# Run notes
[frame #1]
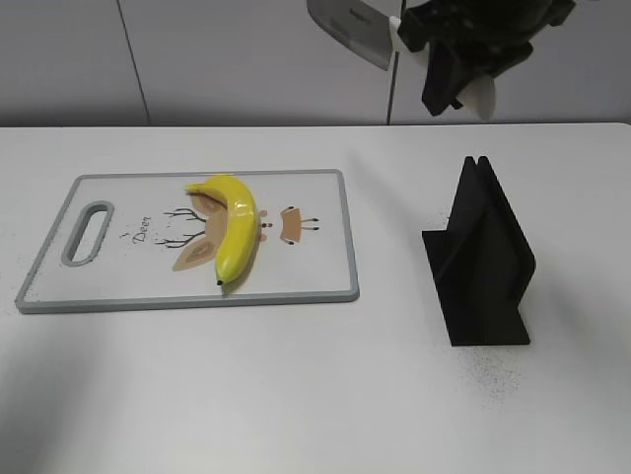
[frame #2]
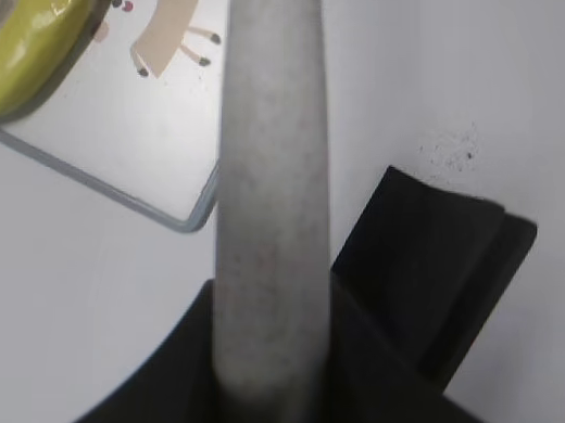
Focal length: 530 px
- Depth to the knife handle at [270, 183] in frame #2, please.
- 8.2 cm
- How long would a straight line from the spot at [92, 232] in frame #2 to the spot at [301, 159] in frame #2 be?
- 29.5 cm
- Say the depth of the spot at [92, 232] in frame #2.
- 34.8 cm
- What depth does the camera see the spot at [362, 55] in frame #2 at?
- 32.3 cm
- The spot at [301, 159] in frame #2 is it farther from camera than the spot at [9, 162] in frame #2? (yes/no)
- no
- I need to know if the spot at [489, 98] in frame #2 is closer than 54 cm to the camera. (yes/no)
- yes
